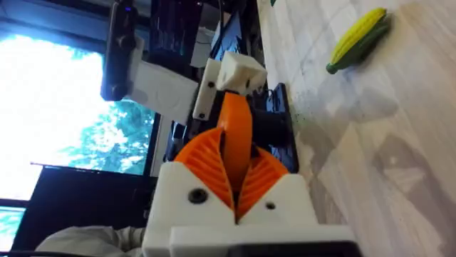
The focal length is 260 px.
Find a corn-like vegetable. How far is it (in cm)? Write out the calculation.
Position in the image: (371, 27)
Opposite edges: (348, 31), (367, 50)
Size in the image = sqrt((367 - 348)^2 + (50 - 31)^2) = 27 px
Physical size: about 3.2 cm
Depth = focal length * physical size / size in the image = 260 * 3.2 / 27 = 30.8 cm
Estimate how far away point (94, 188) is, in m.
1.795
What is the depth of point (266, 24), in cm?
71.9
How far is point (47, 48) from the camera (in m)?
2.727
